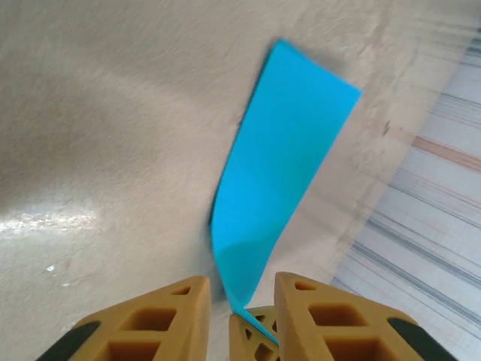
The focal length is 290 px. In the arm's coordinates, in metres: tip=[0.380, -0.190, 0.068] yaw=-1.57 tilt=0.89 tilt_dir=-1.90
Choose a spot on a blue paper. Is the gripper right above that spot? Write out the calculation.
Blue paper: pixel (301, 105)
Spot straight below the gripper: (143, 207)
Offset right in the image ≈ 0.102 m
Offset up in the image ≈ 0.010 m
Image right, in the arm's axes = (cos(yaw), sin(yaw)) = (cos(-1.57), sin(-1.57)) = (0.001, -1.000)
Image up, in the arm's axes = (-sin(yaw), cos(yaw)) = (1.000, 0.001)
Move = offset right × image right + offset up × image up = 0.102 × (0.001, -1.000) + 0.010 × (1.000, 0.001) = (0.010, -0.102) m
New position = tip + move = (0.380, -0.190) + (0.010, -0.102) = (0.390, -0.292) m
Length of the move = √(0.010² + (-0.102)²) = 0.102 m
Lined up (within 0.02 m)? 0.102 ≥ 0.02, so no
